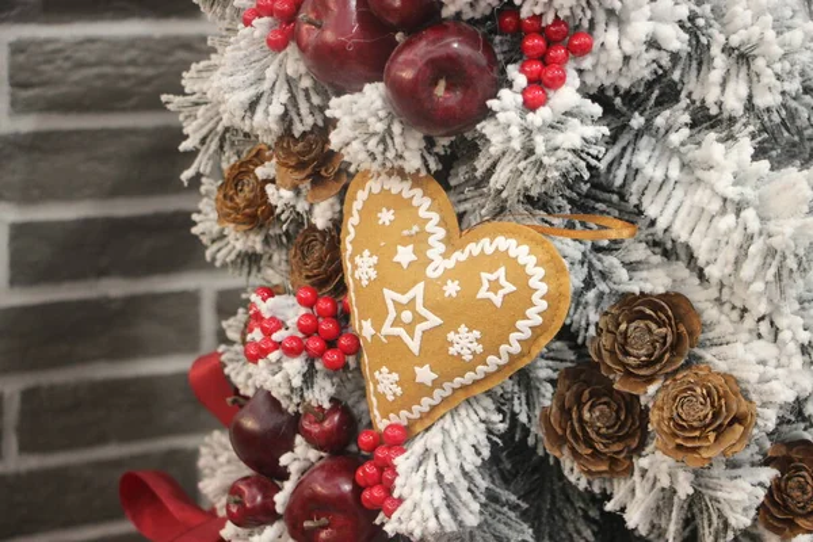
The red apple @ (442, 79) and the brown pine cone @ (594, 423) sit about 18.8 centimeters from each other.
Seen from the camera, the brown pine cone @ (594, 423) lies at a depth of 60.4 centimeters.
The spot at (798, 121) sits 59.9 centimeters from the camera.
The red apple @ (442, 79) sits 56.0 centimeters from the camera.
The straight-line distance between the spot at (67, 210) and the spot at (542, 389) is 37.0 centimeters.
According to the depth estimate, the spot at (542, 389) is 62.4 centimeters from the camera.
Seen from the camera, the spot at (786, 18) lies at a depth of 58.0 centimeters.
